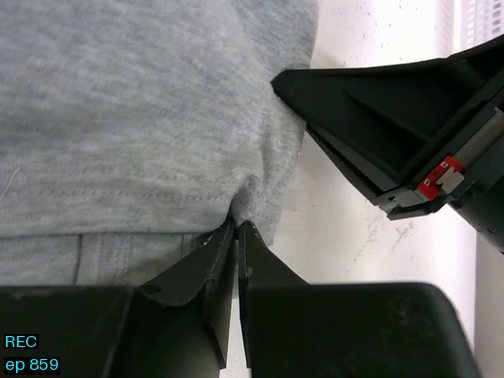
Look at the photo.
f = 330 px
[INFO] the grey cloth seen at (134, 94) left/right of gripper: left
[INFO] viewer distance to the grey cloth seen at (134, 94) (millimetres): 116
